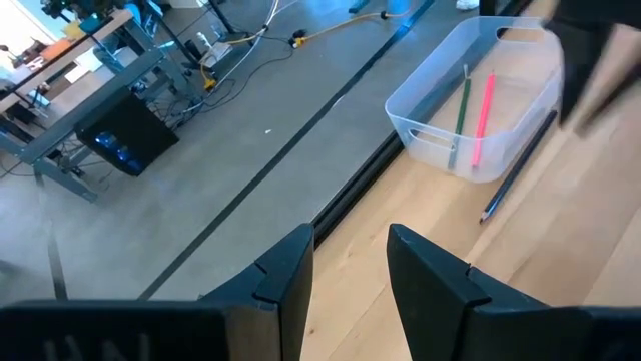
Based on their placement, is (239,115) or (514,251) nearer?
(514,251)

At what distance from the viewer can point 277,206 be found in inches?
70.01

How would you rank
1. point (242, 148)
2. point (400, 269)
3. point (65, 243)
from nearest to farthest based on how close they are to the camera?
point (400, 269)
point (242, 148)
point (65, 243)

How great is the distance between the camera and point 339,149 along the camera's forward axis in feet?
6.093

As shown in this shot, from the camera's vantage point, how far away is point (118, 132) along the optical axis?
2.409 metres

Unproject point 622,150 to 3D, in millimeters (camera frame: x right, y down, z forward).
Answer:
(309, -34, 331)

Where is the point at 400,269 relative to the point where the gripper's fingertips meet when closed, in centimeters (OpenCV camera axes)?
(1.1, 0.5, -1.9)

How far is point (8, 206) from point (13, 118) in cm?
151.6

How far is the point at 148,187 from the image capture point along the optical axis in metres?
2.459

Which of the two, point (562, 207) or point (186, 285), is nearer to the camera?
point (562, 207)

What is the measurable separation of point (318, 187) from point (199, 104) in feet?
5.913

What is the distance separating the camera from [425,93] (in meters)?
0.432

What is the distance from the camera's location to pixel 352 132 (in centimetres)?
190.6

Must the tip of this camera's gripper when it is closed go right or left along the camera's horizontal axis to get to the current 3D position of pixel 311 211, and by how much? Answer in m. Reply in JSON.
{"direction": "left", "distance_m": 0.069}

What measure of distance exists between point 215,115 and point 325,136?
1206mm

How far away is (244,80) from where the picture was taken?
289.3 cm

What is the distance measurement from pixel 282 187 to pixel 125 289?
3.577ft

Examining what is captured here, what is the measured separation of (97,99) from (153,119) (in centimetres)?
39.3

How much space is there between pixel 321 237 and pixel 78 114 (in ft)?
8.952

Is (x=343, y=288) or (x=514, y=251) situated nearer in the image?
(x=514, y=251)

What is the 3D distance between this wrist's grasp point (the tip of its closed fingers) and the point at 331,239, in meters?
0.306

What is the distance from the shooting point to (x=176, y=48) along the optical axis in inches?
127.27

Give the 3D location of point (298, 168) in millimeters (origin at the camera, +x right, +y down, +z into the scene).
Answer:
(-143, -86, 1896)

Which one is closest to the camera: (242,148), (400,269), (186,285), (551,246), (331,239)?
(400,269)

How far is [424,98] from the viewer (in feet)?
1.423

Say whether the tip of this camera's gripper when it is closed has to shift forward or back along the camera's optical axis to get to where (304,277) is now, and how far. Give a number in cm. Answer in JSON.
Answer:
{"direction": "back", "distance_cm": 2.6}

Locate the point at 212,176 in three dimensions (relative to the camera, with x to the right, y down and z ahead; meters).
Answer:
(-0.750, -0.045, 2.195)
